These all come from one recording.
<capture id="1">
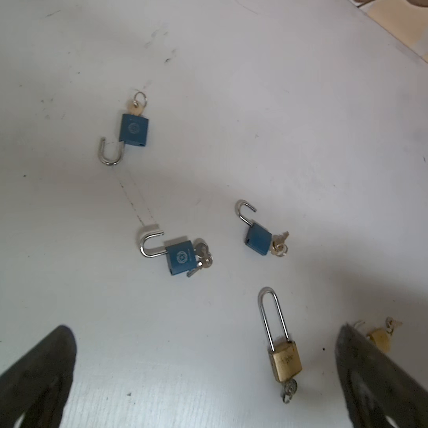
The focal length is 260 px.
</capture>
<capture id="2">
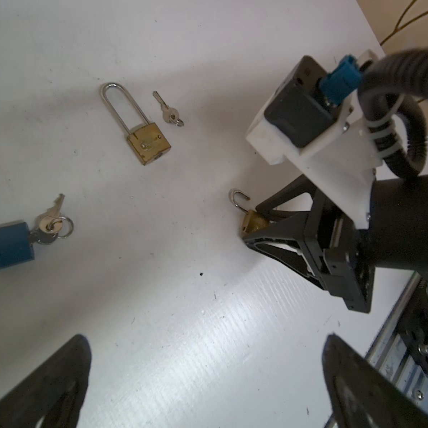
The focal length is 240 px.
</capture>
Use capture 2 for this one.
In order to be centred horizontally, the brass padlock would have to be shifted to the right.
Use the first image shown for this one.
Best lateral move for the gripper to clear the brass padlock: left.
